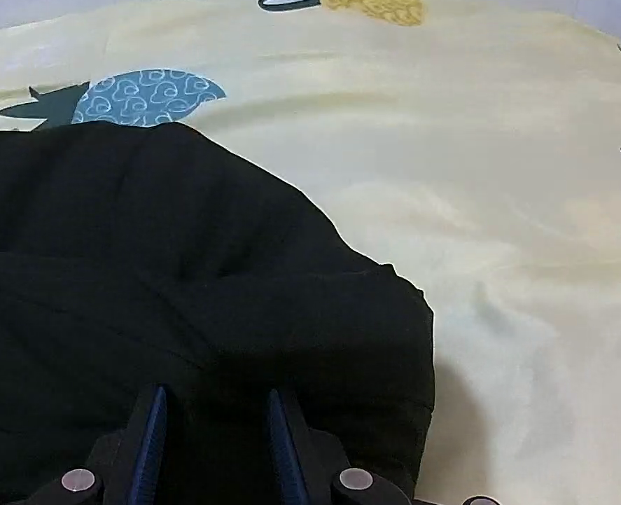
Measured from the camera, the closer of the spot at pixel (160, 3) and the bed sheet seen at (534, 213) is the bed sheet seen at (534, 213).
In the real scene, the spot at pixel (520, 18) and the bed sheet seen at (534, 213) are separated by 394 millimeters, point to point.
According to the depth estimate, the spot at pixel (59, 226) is 133 millimeters from the camera.
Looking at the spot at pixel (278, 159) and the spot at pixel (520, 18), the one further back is the spot at pixel (520, 18).
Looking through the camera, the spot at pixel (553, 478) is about 115 millimeters away.
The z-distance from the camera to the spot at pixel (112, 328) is 108 millimeters.
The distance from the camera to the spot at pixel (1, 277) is 112 millimeters.
